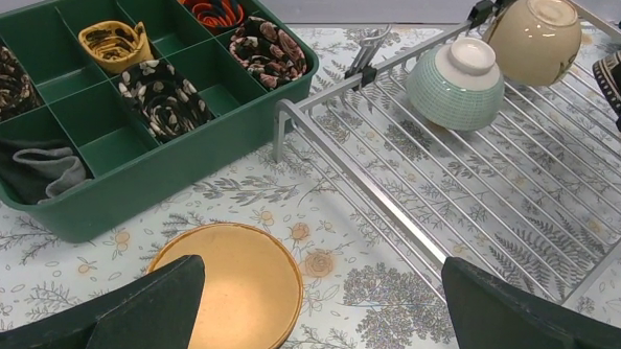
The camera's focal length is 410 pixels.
Question: For the quickest grab of the mint bowl at <455, 83>, should the gripper parked at the right or left edge of the picture be used? Answer in JSON.
Answer: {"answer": "right"}

Question: If the robot was trying to centre the mint bowl at <455, 83>, did its aim overshoot to the left? Answer in JSON.
Answer: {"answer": "yes"}

Question: Within the frame, could more equal-width items be lined up side by side to the left of the dish rack at <502, 171> than to its right? Answer in JSON.
Answer: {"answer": "yes"}

